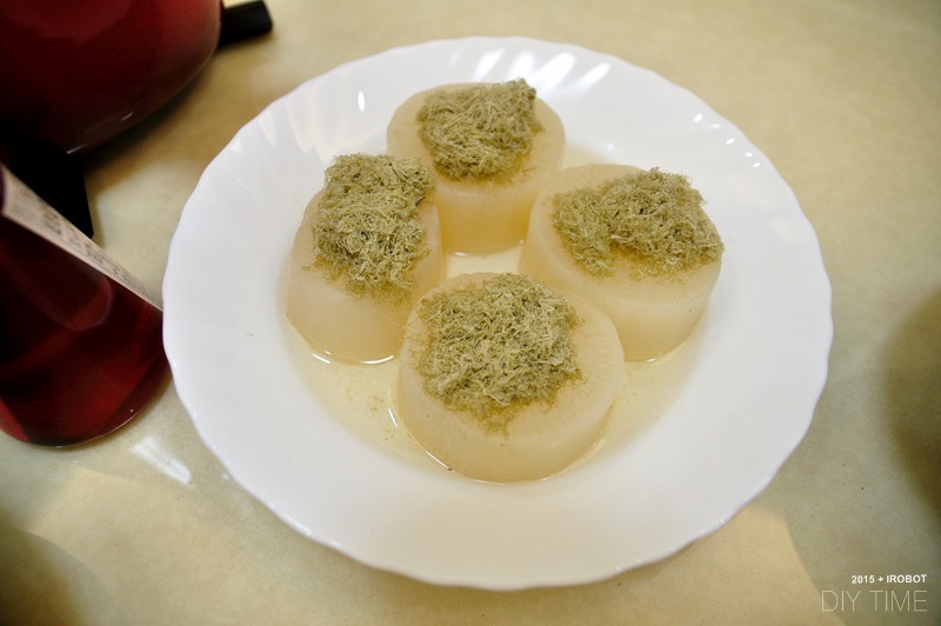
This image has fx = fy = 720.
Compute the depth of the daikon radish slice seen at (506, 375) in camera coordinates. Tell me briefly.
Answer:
Close to 8.9 inches.
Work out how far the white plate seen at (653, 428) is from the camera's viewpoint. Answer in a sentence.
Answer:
Its depth is about 9.4 inches.
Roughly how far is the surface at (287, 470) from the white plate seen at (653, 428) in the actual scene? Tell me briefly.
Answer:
Looks like 4.6 inches.
